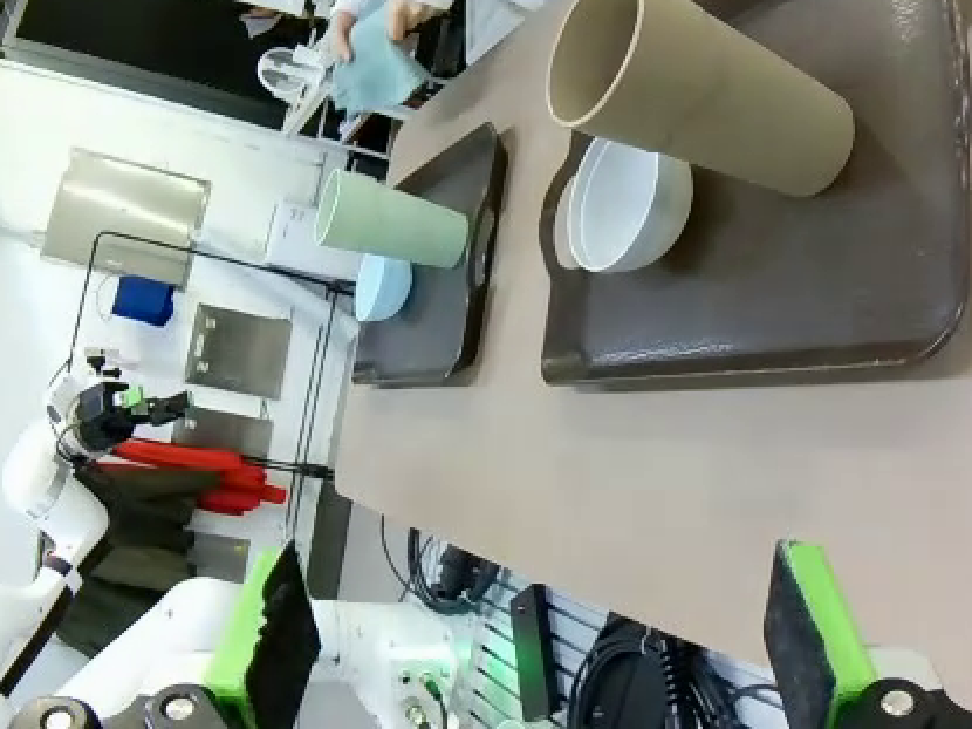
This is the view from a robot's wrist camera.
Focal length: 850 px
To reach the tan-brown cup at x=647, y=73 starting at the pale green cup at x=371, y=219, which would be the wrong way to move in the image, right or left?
Left.
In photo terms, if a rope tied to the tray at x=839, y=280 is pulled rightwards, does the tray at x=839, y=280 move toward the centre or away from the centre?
Away from the centre.
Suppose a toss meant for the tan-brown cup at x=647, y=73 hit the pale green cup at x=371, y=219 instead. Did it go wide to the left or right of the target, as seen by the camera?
Left.
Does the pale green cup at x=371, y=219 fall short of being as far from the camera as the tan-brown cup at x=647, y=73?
No.
